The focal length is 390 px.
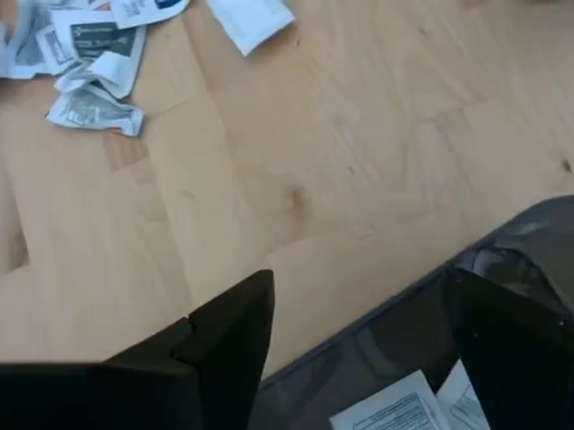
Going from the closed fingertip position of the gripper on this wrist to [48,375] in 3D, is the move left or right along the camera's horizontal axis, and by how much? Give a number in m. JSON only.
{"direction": "left", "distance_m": 0.042}

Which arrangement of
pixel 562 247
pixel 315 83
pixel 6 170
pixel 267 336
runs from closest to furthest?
pixel 267 336 < pixel 562 247 < pixel 315 83 < pixel 6 170

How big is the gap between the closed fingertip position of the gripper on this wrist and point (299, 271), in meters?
0.094

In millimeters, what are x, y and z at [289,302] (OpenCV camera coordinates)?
(2, 45, 200)

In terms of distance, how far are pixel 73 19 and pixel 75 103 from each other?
48 millimetres

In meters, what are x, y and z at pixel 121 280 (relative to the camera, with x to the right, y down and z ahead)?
(-0.094, 0.037, 0.229)

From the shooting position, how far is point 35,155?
0.831 feet

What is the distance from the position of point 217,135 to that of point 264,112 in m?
0.030

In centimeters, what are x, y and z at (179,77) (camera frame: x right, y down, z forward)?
(-6.1, -8.0, 23.0)

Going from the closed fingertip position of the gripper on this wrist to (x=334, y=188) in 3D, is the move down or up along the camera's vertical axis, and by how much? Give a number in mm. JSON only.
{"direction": "up", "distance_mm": 33}

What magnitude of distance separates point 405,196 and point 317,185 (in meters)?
0.046

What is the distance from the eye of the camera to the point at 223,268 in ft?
0.696

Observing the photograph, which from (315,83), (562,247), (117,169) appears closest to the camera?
(562,247)

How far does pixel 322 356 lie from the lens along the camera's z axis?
19.3 centimetres

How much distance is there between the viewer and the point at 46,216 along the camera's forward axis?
247 mm

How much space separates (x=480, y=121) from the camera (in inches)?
7.13

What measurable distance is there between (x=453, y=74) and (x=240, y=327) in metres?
0.171

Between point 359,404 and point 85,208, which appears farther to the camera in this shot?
point 85,208

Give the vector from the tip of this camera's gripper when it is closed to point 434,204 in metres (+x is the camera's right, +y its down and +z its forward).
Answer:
(0.052, -0.024, 0.076)

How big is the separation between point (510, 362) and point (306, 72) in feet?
0.580

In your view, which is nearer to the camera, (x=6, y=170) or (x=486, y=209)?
(x=486, y=209)

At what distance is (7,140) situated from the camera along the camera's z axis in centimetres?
26.0

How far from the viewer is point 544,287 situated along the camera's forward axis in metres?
0.167

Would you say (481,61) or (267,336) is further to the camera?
(481,61)

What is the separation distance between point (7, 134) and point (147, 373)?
0.277 meters

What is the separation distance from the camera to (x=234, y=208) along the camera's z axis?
0.213m

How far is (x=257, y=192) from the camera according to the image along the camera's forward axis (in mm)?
210
